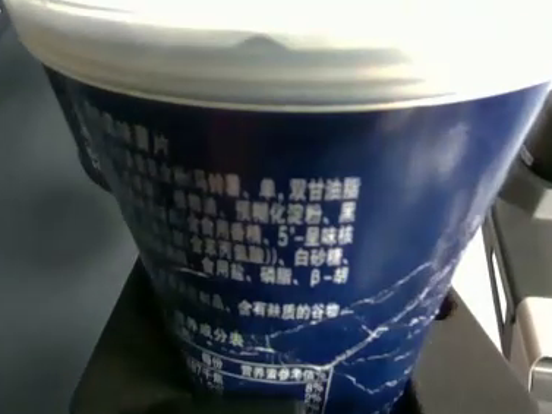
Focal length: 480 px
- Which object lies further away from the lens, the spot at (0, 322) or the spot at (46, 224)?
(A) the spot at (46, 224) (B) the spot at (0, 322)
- A
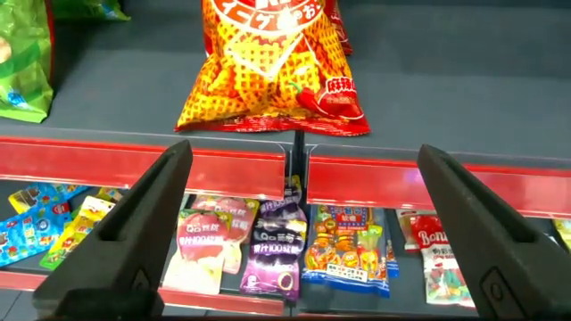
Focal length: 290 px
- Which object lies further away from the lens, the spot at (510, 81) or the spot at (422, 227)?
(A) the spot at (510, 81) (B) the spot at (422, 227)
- B
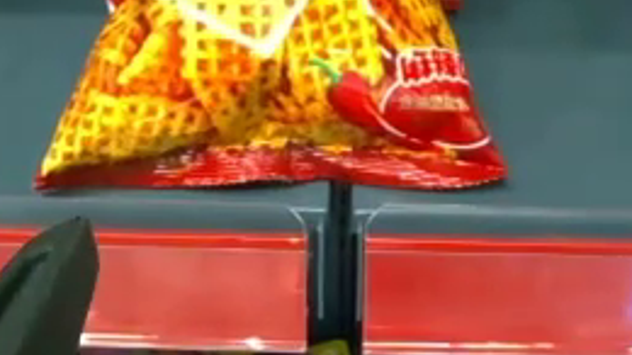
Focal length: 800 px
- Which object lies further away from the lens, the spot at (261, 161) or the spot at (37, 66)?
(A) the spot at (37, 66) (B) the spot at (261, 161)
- A
